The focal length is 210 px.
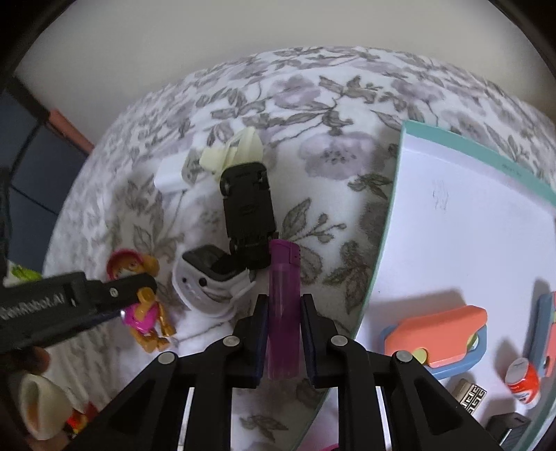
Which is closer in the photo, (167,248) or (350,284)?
(350,284)

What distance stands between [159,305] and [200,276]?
0.050 m

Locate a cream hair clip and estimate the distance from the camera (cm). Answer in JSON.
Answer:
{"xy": [233, 153], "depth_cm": 16.7}

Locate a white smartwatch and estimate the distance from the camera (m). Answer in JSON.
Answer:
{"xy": [209, 284], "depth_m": 0.113}

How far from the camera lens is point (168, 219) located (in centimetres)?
19.6

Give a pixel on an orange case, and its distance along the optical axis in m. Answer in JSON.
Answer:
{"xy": [441, 337], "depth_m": 0.082}

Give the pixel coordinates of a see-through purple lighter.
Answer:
(283, 295)

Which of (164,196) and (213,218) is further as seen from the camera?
(164,196)

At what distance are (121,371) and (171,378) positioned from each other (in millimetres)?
197

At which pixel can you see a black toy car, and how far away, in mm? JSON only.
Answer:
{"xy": [247, 208], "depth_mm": 135}

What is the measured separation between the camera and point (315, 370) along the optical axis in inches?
2.60

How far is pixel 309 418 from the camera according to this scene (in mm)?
105

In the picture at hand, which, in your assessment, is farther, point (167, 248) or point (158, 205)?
point (158, 205)

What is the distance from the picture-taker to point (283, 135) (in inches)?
7.39

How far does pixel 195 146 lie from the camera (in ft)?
0.729

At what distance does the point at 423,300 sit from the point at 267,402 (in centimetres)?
12.2

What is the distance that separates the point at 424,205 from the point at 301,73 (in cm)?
23.3

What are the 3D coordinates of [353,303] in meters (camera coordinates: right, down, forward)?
(0.045, 0.037, 0.125)

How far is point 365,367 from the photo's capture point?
0.060 m

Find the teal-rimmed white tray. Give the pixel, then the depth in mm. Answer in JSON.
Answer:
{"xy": [452, 226], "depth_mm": 117}

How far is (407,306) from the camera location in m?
0.112

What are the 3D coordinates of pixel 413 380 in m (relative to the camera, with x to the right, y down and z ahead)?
(0.043, 0.045, 0.050)

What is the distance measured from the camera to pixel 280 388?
118 mm
